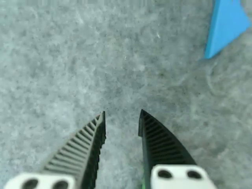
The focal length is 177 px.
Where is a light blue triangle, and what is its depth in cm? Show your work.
Location: (226, 27)
Opposite edges: (210, 26), (241, 32)
Size in the image = √((241 − 210)² + (32 − 26)²) = 32 px
Actual size ≈ 2.0 cm
Depth = focal length × actual size ÷ size in the image = 177 × 2.0 ÷ 32 = 11.1 cm
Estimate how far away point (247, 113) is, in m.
0.138
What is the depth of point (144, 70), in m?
0.129
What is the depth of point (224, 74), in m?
0.132
